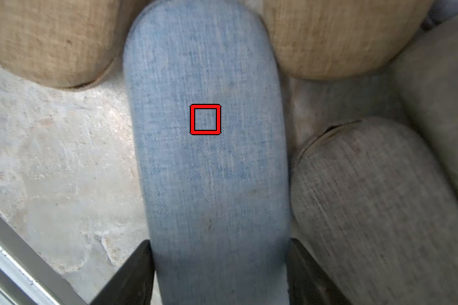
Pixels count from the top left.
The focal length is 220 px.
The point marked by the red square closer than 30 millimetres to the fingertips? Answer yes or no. No.
